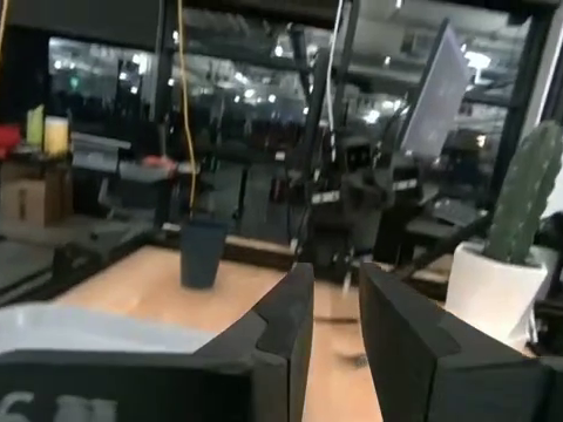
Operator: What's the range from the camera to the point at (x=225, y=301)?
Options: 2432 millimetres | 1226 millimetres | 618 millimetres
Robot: 618 millimetres
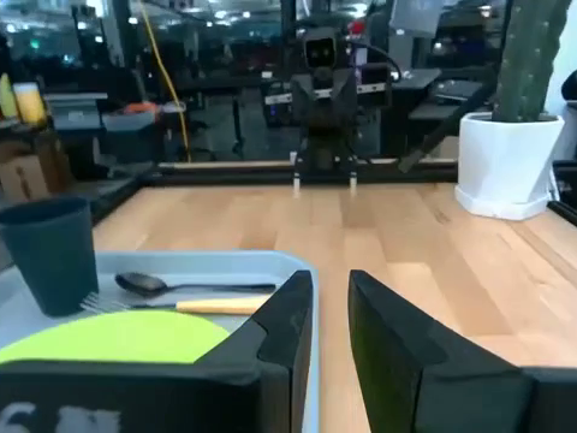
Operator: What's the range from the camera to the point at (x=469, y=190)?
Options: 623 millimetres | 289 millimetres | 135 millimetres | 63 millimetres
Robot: 623 millimetres
